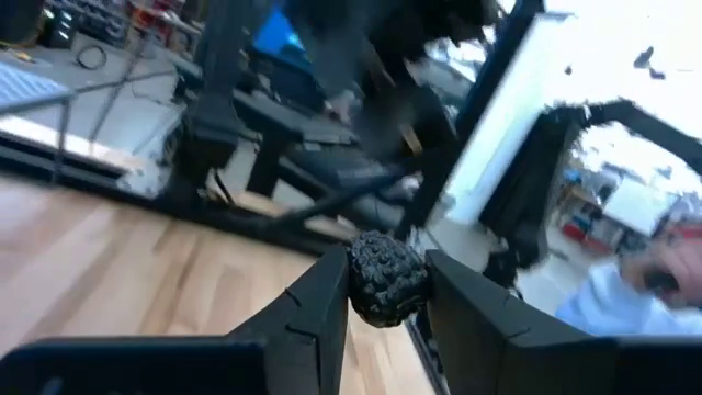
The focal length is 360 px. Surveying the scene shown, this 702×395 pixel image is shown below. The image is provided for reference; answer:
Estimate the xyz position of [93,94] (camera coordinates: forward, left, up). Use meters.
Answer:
(3.178, 2.355, 0.957)

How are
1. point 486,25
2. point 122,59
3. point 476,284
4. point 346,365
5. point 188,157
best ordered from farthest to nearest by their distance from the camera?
point 122,59 > point 188,157 > point 346,365 > point 486,25 > point 476,284

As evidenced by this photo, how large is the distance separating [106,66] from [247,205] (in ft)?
14.25

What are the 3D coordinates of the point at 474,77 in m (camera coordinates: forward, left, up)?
(0.535, -0.182, 0.186)

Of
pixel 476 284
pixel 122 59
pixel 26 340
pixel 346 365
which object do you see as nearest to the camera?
pixel 476 284

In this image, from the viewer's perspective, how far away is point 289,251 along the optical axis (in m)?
0.58

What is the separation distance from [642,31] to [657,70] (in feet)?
1.35

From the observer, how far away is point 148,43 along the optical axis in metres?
4.70

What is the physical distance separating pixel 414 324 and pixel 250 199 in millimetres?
380

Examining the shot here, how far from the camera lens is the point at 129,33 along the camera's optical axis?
453.5cm

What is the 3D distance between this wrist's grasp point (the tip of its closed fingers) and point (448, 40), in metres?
0.18

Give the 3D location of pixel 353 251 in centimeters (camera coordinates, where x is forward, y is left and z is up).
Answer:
(10.0, 0.0, -1.4)

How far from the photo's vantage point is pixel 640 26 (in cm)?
342.6

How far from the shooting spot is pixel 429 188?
57.7cm

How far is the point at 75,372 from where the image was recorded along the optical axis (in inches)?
1.39

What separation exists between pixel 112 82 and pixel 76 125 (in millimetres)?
1309

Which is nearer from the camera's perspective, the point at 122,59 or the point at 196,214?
the point at 196,214

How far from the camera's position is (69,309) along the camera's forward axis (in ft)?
1.05

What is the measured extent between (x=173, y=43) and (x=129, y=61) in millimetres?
785

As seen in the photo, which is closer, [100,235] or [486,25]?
[486,25]

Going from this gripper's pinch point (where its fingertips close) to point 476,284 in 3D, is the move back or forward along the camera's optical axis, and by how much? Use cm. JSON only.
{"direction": "back", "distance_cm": 3.1}

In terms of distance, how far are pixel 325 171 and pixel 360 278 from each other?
0.66 m

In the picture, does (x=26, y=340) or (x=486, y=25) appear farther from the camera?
(x=26, y=340)

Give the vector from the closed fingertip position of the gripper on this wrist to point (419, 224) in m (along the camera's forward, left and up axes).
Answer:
(0.484, -0.099, -0.020)

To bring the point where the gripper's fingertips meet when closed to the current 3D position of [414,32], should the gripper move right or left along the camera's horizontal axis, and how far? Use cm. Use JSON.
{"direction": "right", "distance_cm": 2.8}

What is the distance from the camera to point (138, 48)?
4.64 metres

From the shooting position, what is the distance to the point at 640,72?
11.431 feet
